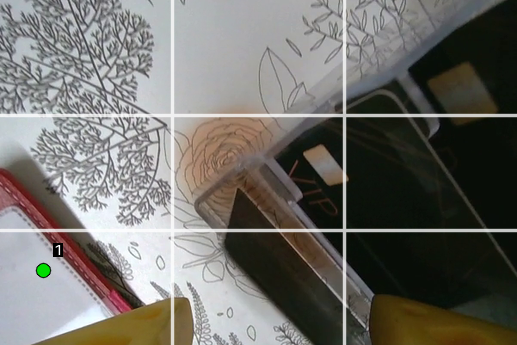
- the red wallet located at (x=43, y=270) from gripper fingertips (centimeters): 9
